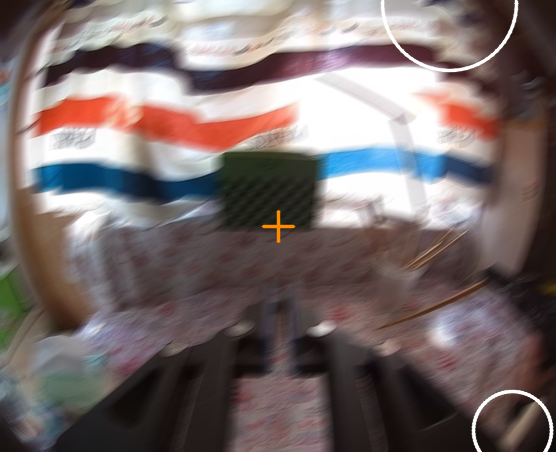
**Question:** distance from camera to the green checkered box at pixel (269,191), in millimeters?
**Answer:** ~352 millimeters

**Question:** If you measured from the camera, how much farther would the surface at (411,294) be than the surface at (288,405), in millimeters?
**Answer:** ~213 millimeters

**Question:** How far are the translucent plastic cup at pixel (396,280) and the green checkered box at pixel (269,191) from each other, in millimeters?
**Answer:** ~286 millimeters

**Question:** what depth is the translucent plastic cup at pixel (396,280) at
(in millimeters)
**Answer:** ~350 millimeters

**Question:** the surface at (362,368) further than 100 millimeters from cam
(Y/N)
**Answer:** N

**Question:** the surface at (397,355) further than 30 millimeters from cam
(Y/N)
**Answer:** Y

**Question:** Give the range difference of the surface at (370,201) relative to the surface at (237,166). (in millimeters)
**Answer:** ~186 millimeters

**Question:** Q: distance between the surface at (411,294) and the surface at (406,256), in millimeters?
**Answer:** ~104 millimeters

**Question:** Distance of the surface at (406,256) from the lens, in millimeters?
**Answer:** ~402 millimeters

